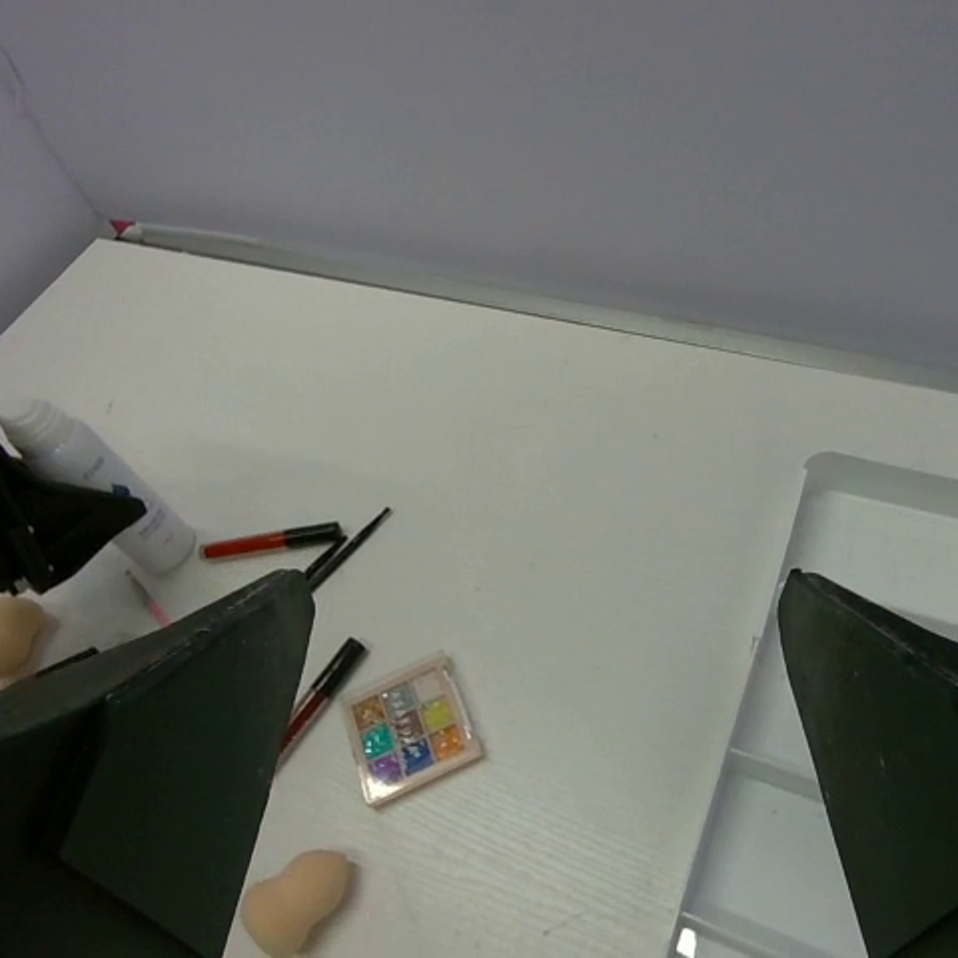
Prompt: The red lip tube lands on which side, left or right, if the image is flipped top-to-bottom?
Response: Left.

Prompt: Would cropping away the left half of this picture keep the bottle at pixel x=60, y=448 in view?
Response: No.

Prompt: Would a gripper nudging the red lip tube straight to the image's closest side edge push it left or right?
Response: Left.

Prompt: Would it be wrong to say the bottle at pixel x=60, y=448 is in the right half of the picture?
Response: Yes.

Prompt: If I crop the image to keep only what lies right of the gripper, will the colourful palette still be in the crop?
Response: No.

